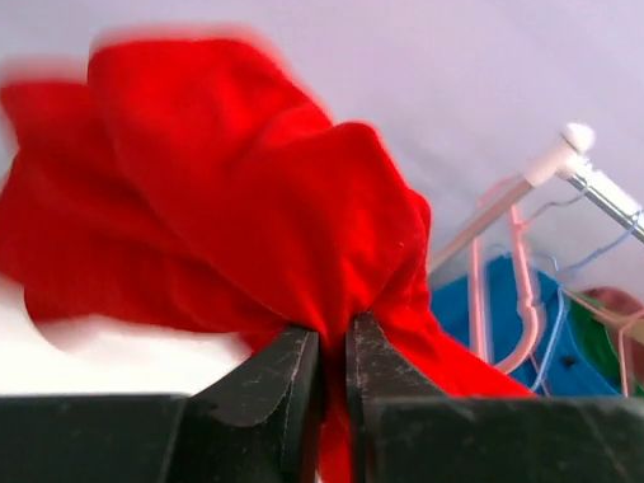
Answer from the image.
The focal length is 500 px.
| the surface at [461, 108] observed depth (meters) | 0.618 |
| greater camera distance (the surface at [358, 294], the surface at [65, 190]) | surface at [65, 190] |
| deeper object, the surface at [642, 216] vs the surface at [95, 4] | surface at [95, 4] |
| the surface at [300, 345] z-depth (meters) | 0.105 |
| depth reading for the surface at [314, 52] (meters) | 0.578 |
